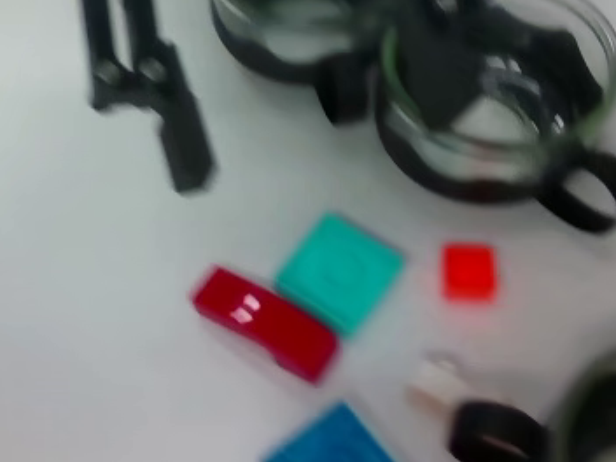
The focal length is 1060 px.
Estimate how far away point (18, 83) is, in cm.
41.9
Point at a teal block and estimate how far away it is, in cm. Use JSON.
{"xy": [340, 270], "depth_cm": 34.8}
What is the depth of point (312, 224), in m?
0.369
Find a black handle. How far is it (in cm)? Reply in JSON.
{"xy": [608, 168], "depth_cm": 33.4}
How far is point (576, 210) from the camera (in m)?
0.355
